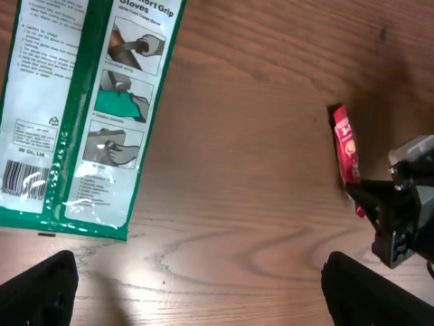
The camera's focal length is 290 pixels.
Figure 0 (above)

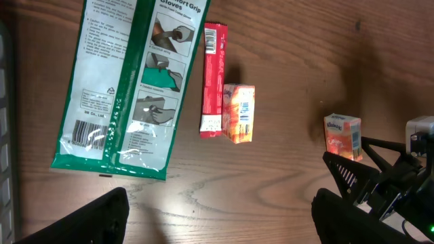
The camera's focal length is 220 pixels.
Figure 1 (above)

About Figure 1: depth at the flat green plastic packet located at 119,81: 26.3 centimetres
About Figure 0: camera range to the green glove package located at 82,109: 26.1 centimetres
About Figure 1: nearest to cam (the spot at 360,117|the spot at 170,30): the spot at 170,30
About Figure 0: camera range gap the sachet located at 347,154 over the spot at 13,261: 10.2 centimetres
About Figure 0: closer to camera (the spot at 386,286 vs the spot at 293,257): the spot at 386,286
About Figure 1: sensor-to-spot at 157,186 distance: 32.1 centimetres
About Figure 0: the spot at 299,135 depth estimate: 37.0 centimetres
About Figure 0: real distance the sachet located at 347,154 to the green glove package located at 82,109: 31.3 centimetres
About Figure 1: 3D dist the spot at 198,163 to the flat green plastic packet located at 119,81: 15.8 centimetres
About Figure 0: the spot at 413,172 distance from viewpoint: 28.5 centimetres
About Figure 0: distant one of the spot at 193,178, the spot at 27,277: the spot at 193,178
